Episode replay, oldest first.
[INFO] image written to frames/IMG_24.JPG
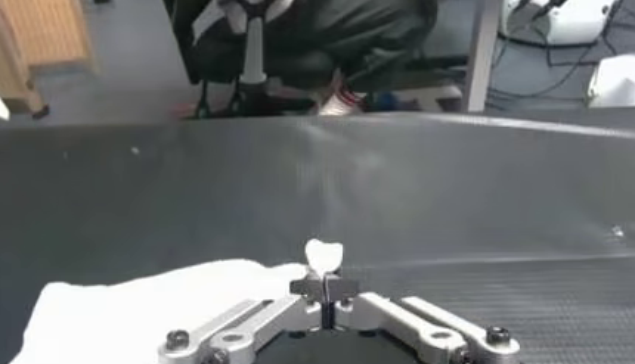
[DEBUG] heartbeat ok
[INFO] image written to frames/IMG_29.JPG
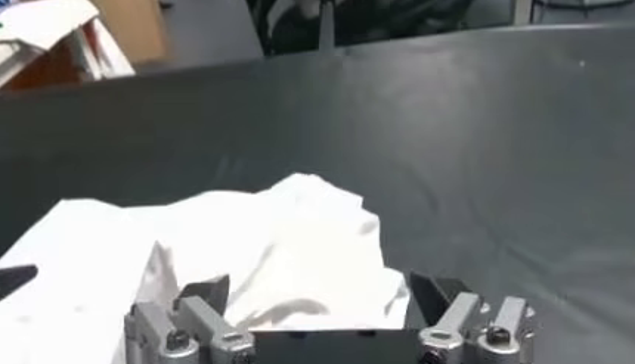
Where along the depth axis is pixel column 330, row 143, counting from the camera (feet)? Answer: 1.6 ft
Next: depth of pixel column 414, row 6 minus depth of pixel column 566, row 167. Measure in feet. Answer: 3.9 ft
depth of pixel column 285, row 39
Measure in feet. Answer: 5.8 ft
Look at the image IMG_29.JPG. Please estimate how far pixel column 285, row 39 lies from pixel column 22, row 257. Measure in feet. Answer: 5.0 ft
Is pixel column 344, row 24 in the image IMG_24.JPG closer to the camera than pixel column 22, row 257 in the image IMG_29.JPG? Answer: No
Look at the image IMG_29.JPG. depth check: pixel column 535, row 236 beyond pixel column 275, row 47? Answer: No
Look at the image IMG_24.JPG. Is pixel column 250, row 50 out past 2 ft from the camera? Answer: Yes
